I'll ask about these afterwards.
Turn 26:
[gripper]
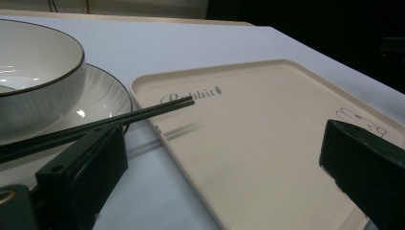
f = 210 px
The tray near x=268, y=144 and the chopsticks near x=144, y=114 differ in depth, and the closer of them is the chopsticks.
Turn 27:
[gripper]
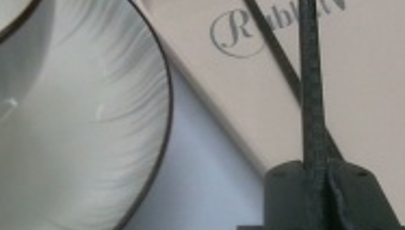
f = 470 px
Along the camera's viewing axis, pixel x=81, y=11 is 0.212 metres out.
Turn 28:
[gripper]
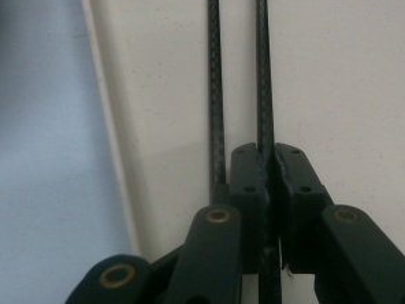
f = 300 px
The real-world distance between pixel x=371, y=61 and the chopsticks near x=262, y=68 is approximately 0.064 metres.
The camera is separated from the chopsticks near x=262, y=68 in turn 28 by 0.123 metres.
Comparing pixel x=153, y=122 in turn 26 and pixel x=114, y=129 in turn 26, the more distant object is pixel x=153, y=122 in turn 26.
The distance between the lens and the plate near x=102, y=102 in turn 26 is 0.211 metres.
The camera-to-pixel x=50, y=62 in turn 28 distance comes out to 0.118 metres.
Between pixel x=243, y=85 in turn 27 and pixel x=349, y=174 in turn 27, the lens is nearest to pixel x=349, y=174 in turn 27.
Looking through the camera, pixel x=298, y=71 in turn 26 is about 0.448 metres away.
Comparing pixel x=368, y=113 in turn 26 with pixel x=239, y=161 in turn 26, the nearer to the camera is pixel x=239, y=161 in turn 26.
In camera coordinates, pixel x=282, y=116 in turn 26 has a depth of 0.296 metres.
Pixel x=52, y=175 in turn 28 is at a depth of 0.105 metres.
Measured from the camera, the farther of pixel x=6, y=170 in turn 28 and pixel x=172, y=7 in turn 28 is pixel x=172, y=7 in turn 28.
